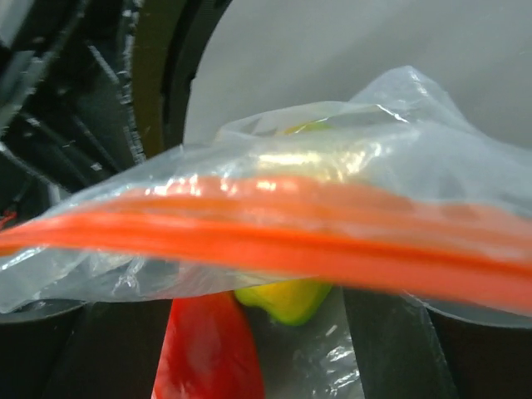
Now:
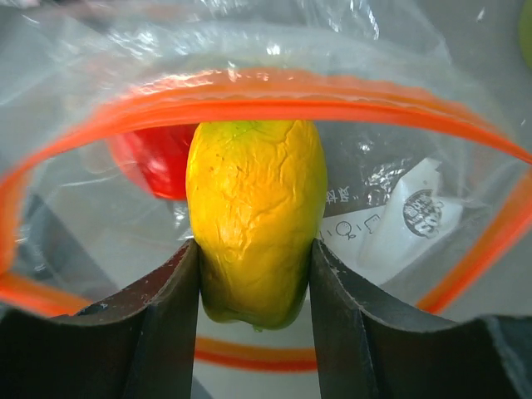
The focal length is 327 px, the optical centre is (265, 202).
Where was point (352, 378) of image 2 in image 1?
on the gripper
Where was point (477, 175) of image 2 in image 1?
out of view
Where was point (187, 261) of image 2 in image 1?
on the gripper
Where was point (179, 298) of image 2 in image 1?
on the gripper
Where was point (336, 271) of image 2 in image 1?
on the gripper
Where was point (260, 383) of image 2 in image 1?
out of view
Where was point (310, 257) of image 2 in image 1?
on the gripper
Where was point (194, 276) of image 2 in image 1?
on the gripper
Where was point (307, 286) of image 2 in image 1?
on the gripper
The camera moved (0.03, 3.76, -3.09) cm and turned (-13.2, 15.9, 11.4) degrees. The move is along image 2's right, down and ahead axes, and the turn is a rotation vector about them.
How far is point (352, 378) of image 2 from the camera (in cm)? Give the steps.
Same point in image 1: it moves with the camera, so can't triangulate
Depth by eye ≈ 7.2 cm
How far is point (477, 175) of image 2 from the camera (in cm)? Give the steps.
Same point in image 1: out of view, so can't triangulate
Depth by eye ≈ 18.7 cm
